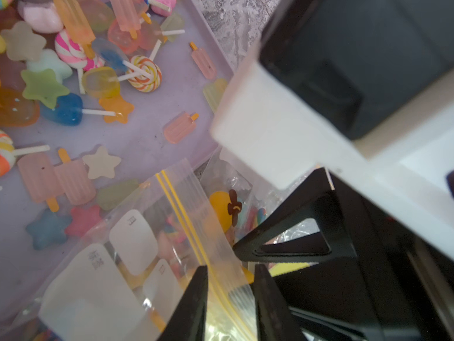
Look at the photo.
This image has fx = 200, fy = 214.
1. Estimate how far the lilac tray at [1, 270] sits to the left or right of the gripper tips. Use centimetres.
left 12.8 cm
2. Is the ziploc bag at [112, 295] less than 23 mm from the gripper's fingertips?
no
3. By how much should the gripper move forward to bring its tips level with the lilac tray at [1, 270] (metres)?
roughly 0.009 m
